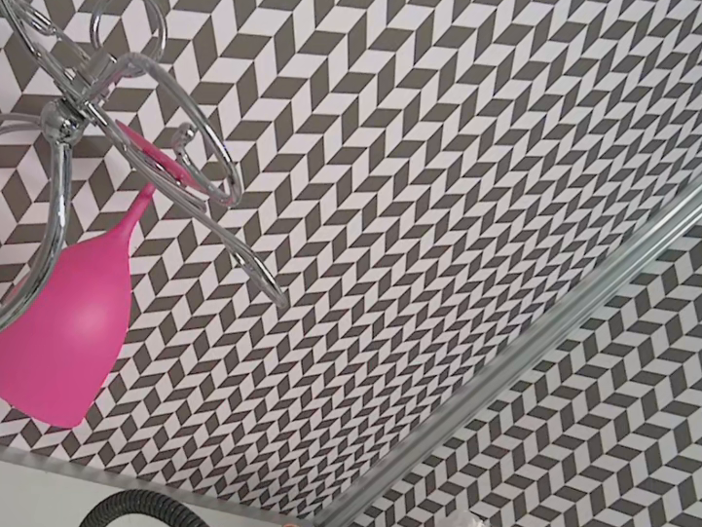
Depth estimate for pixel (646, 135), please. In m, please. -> Approximately 0.799 m
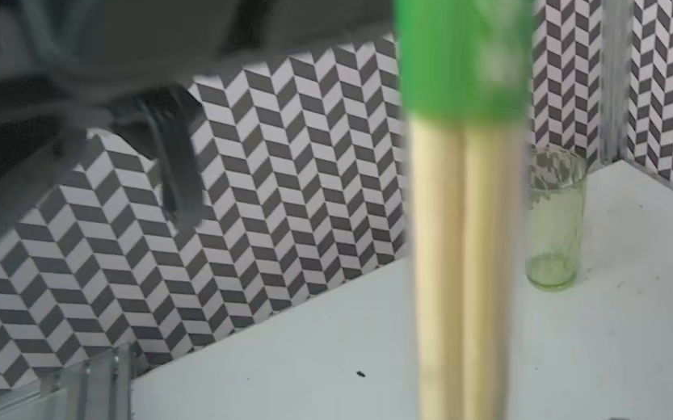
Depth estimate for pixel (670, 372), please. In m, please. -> Approximately 0.500 m
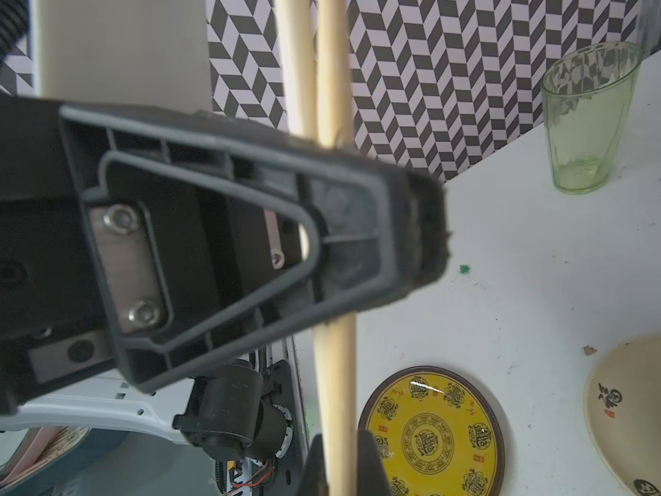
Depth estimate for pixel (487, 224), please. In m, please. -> Approximately 0.461 m
